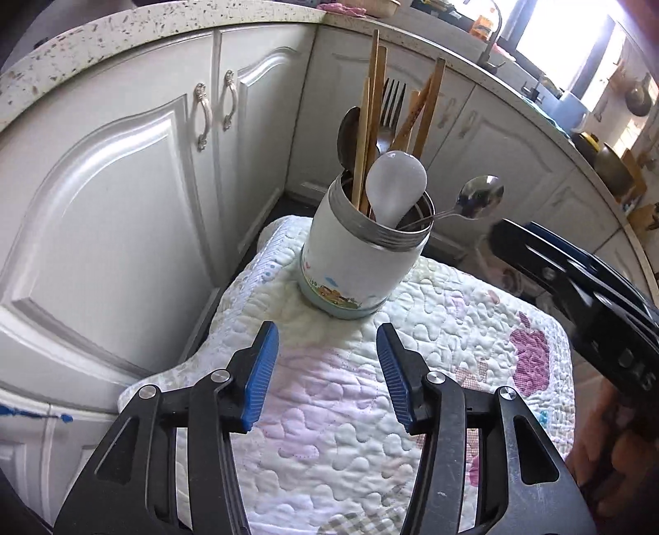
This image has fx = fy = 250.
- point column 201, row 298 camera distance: 54.5 cm
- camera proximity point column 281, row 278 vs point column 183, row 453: Point column 183, row 453
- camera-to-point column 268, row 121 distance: 52.4 cm
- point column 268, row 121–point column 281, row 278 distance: 45.7 cm
